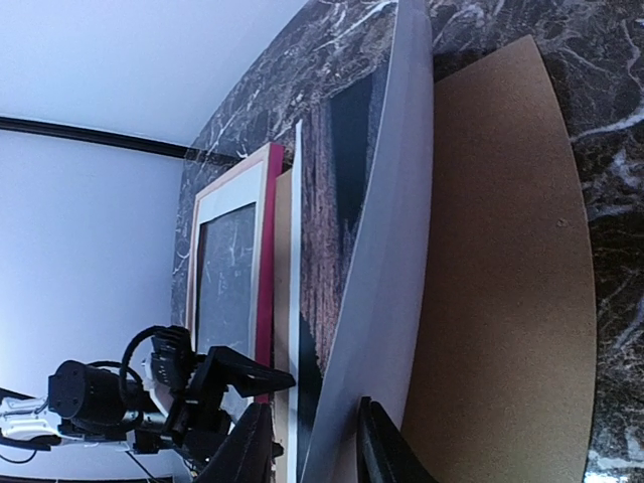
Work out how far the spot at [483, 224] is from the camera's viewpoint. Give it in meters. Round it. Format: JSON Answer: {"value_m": 0.18}
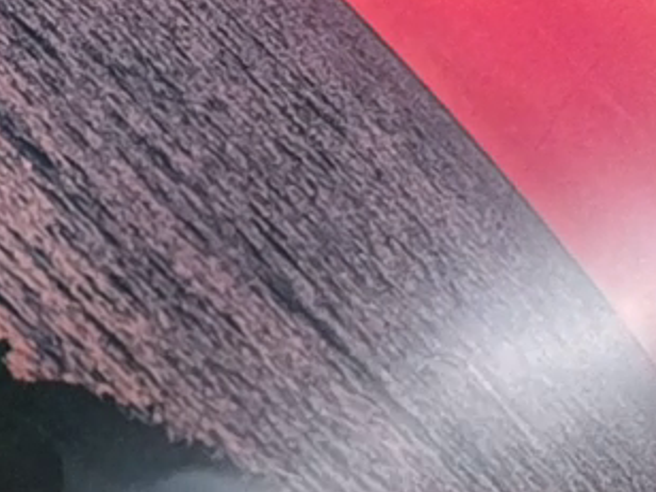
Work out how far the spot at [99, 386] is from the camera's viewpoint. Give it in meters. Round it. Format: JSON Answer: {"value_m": 0.12}
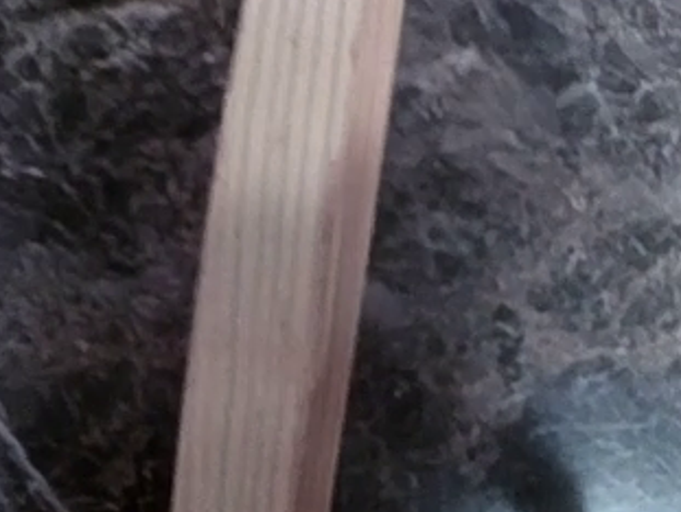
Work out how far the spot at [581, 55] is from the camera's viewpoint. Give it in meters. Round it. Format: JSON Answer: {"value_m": 0.11}
